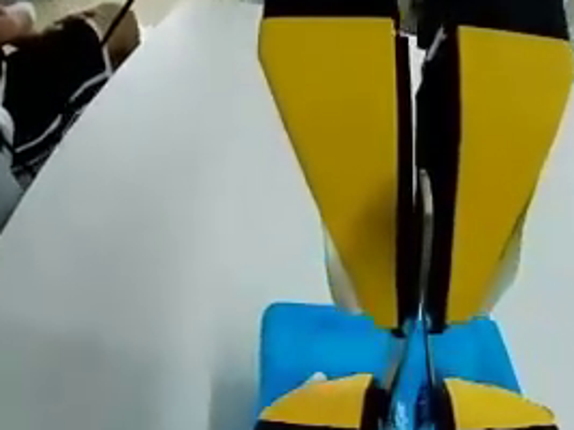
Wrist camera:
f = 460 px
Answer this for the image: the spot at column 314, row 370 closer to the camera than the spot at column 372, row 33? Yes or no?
no
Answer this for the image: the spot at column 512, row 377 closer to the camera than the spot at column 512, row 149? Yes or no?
no
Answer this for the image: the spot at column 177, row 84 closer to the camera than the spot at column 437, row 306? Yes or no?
no
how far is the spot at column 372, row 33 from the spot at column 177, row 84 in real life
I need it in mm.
446
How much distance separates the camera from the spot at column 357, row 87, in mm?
64
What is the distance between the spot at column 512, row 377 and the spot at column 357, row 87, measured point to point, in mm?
189
